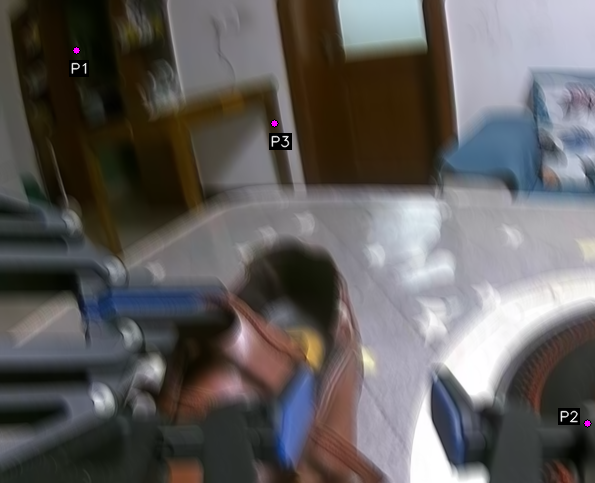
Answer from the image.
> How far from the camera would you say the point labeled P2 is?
about 0.07m
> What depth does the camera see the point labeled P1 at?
about 3.75m
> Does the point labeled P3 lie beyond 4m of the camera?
no
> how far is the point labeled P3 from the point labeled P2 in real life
about 2.56m
